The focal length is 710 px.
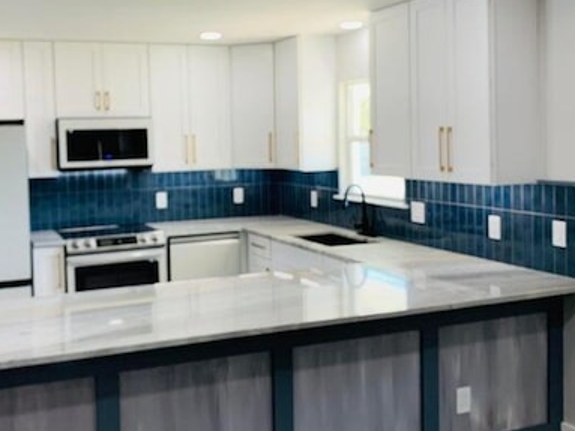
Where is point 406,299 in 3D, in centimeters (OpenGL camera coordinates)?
(49, -35, -305)

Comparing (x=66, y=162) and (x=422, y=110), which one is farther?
(x=66, y=162)

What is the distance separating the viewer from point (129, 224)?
5535mm

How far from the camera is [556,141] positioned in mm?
3461

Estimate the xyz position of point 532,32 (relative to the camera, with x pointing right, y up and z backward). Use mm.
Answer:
(1170, 881, -3460)

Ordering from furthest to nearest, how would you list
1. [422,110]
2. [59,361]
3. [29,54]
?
[29,54]
[422,110]
[59,361]

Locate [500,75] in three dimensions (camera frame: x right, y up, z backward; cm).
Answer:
(100, 66, -340)

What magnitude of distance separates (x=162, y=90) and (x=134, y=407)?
305 cm

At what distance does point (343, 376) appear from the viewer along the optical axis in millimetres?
3152

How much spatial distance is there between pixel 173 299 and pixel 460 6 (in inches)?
77.7

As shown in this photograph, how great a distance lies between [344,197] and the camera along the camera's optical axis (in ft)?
16.9

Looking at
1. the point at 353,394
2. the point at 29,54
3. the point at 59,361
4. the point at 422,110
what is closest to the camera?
the point at 59,361

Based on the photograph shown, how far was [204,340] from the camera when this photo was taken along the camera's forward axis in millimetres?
2511

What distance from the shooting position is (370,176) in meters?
5.07

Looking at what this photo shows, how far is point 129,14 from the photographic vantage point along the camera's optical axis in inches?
154

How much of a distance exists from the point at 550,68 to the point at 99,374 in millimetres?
2474

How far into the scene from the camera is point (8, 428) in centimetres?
255

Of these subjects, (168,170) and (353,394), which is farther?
(168,170)

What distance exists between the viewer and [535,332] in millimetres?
3551

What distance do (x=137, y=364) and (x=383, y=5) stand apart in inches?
93.2

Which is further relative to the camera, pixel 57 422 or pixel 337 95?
pixel 337 95

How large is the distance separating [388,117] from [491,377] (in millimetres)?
1504

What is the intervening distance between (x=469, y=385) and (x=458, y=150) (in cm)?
112
